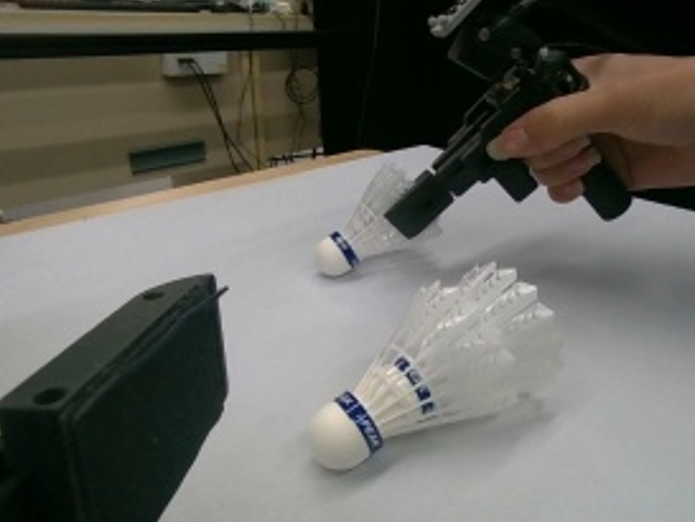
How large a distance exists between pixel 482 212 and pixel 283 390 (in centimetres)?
27.7

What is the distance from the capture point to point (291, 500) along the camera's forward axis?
0.205 metres

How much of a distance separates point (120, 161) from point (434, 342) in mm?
1479

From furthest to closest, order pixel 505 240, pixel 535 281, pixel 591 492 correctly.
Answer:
pixel 505 240 → pixel 535 281 → pixel 591 492

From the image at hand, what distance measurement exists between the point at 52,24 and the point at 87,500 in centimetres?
148.5

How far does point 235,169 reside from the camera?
175.3cm

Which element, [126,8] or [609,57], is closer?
[609,57]

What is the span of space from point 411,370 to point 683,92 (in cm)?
20.2

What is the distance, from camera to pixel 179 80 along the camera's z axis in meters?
1.549

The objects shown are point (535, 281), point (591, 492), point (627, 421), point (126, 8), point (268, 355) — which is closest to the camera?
point (591, 492)

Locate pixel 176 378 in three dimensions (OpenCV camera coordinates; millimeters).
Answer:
(-23, 16, 79)

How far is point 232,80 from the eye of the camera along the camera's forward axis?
164.1 cm

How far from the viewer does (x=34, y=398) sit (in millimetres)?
60

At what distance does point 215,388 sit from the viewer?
91 mm

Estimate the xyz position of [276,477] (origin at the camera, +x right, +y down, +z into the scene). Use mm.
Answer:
(-27, 83, 215)

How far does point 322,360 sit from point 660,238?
0.301 meters

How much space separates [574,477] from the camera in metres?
0.205

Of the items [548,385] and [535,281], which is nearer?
[548,385]

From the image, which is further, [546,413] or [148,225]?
[148,225]

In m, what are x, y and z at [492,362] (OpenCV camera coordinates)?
(0.059, 0.042, 0.220)

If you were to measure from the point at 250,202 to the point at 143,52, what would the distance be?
808 mm

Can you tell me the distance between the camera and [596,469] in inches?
8.16

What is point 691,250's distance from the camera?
392mm
